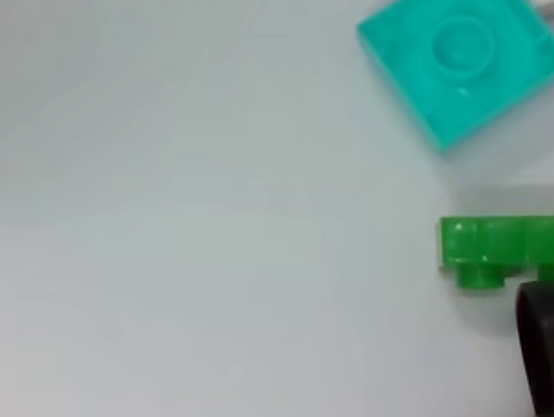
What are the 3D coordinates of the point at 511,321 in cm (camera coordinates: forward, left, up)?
(23.2, -4.8, -2.3)

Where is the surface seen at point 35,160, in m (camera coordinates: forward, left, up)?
(0.246, 0.055, 0.011)

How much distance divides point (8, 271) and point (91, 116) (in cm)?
3.9

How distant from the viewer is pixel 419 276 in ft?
0.770

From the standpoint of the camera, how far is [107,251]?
24.1cm

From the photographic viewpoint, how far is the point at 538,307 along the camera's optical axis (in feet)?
0.670

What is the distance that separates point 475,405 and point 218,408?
5.3cm

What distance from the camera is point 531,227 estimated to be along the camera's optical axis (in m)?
0.221

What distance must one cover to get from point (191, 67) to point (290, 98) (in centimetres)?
2.4

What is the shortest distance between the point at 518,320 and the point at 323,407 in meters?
0.043

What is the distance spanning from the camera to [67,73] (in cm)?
24.9

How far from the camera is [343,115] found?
24.2 centimetres

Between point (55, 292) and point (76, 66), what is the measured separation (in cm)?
5.2

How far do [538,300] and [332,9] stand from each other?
8.1 centimetres

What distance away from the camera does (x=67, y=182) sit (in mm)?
245

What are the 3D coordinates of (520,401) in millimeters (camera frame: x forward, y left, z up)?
(229, -49, -39)

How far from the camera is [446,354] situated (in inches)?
9.11

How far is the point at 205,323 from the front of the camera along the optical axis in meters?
0.236
